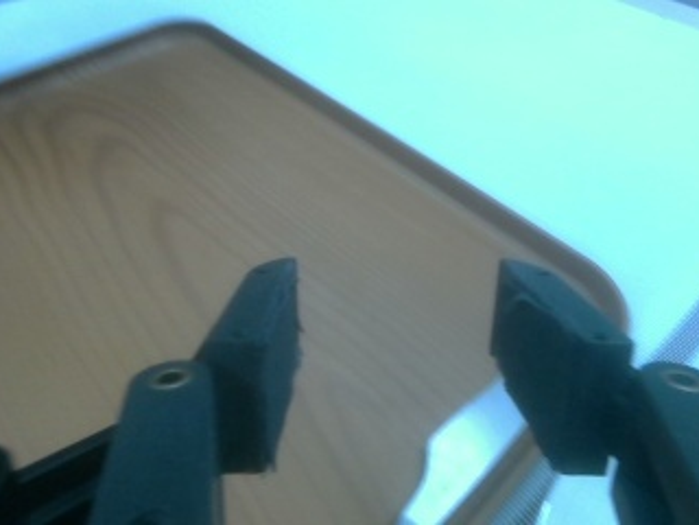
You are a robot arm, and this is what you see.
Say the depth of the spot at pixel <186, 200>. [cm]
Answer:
25.6 cm
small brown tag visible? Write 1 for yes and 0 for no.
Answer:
0
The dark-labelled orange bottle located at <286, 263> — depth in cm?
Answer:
not in this picture
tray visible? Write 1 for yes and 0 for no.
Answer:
1
